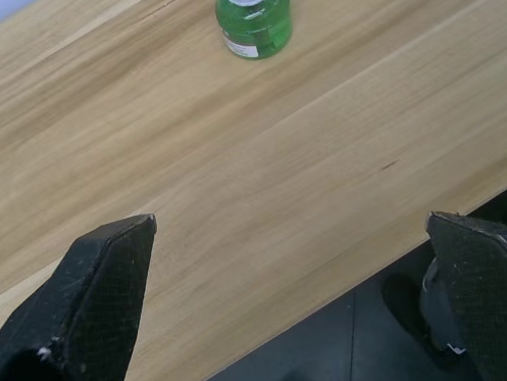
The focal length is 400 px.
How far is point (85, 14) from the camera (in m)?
0.298
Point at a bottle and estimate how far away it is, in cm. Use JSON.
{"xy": [252, 8], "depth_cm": 22.2}
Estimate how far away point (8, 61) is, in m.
0.299
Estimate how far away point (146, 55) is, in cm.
27.8
